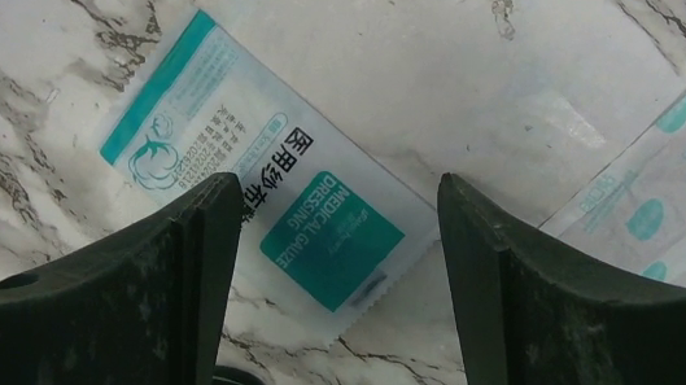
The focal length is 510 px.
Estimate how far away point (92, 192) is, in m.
0.17
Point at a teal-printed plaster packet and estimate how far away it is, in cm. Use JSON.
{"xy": [336, 228], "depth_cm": 15.8}
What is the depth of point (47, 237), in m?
0.18
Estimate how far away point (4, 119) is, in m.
0.17
